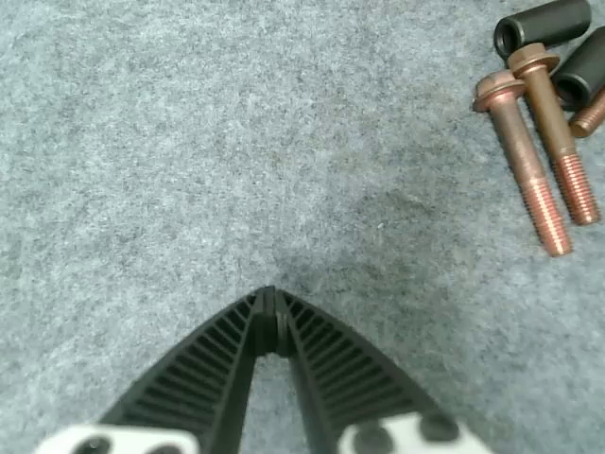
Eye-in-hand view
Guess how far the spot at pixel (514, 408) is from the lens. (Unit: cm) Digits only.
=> 14.8
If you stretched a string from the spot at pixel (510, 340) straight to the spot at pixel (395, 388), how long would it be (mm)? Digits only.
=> 89
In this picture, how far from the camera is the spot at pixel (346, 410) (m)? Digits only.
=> 0.081
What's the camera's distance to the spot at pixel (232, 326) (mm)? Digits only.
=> 111
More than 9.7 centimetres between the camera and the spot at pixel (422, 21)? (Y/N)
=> Y.
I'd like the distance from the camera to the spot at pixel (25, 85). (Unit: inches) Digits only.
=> 7.4
